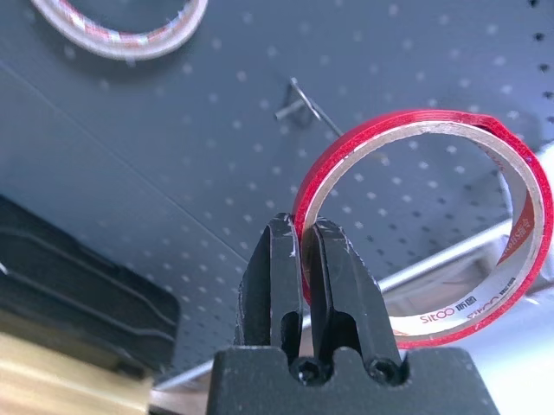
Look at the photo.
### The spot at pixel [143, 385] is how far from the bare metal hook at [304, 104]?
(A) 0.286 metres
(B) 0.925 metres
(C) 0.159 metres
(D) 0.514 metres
A

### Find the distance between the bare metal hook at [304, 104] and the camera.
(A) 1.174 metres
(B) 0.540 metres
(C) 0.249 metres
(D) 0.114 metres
C

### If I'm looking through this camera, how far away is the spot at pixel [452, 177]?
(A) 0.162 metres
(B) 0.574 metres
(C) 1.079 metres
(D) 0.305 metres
D

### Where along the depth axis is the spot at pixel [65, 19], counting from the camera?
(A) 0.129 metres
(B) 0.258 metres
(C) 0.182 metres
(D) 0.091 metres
C

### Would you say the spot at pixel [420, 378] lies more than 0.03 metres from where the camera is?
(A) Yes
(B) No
A

